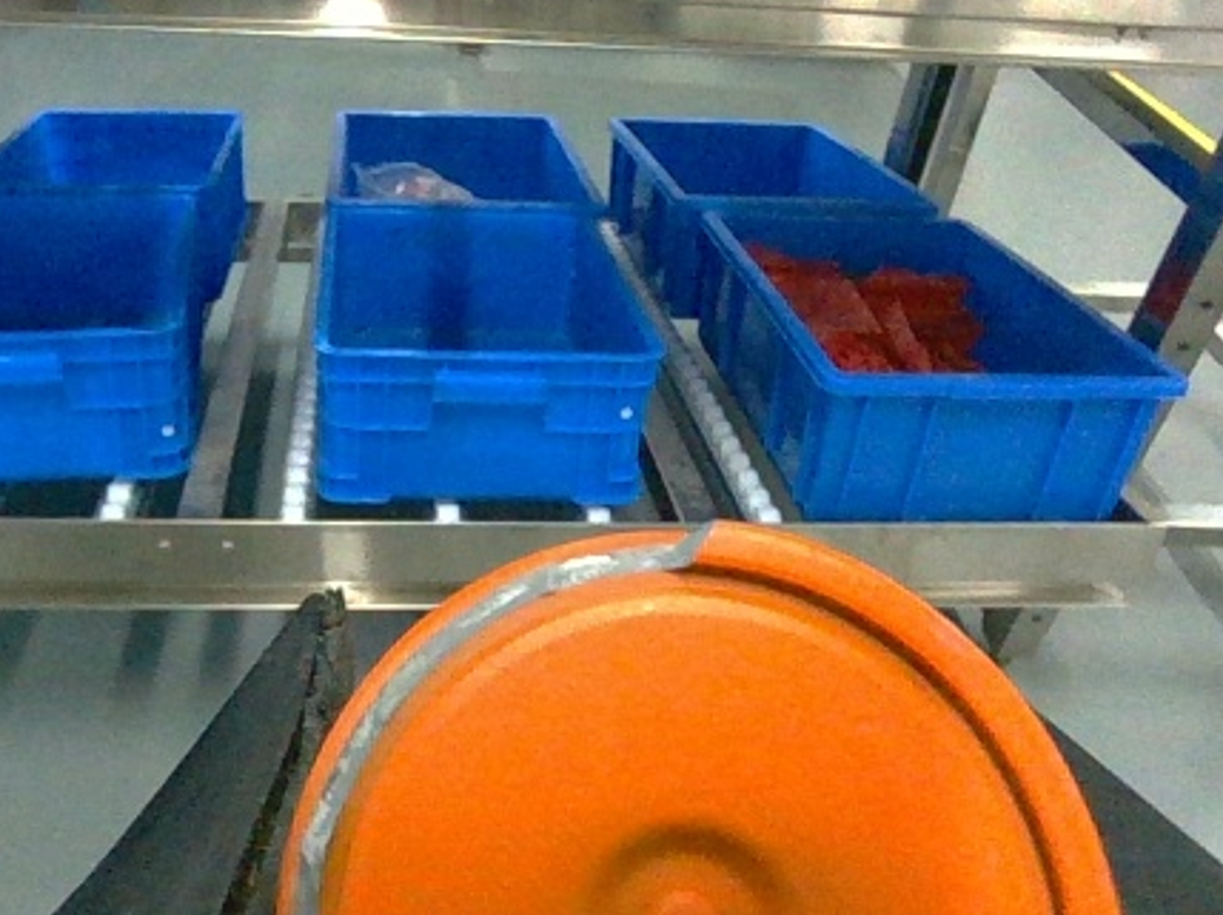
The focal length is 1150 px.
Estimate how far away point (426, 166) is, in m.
1.828
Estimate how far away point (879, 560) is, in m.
1.104
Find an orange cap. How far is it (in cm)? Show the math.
Pixel: (697, 856)
Edge pixels: (297, 809), (1087, 809)
Size in the image = 1087 - 297 = 790 px
Actual size ≈ 4.5 cm
Depth = focal length * actual size / size in the image = 1150 * 4.5 / 790 = 6.6 cm
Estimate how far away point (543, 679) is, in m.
0.064
